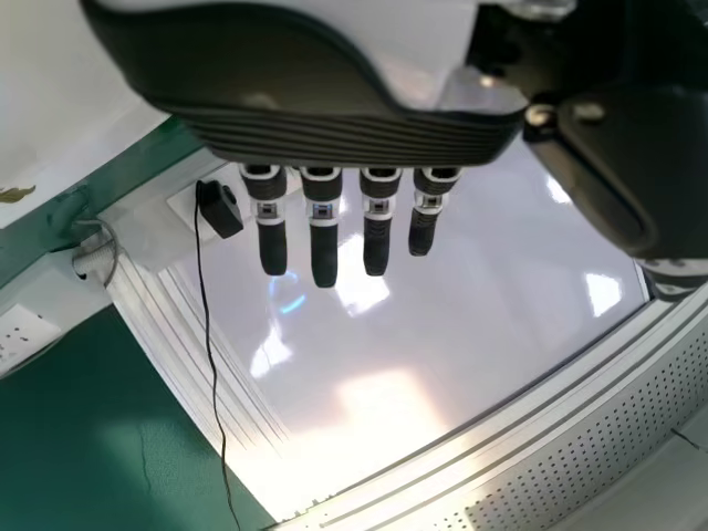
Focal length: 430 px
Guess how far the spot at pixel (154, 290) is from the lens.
47.9 cm

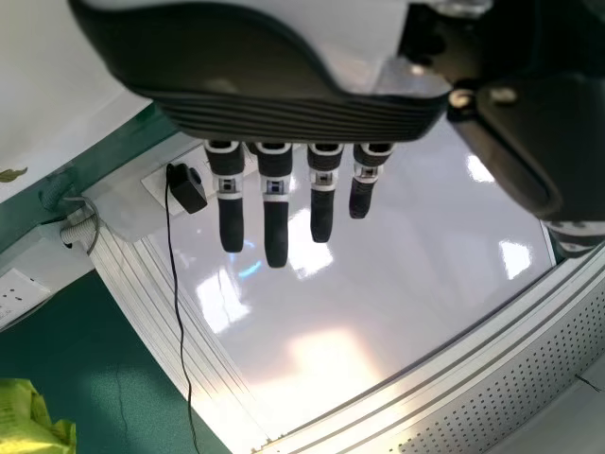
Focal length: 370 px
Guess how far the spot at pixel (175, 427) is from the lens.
54.9 cm

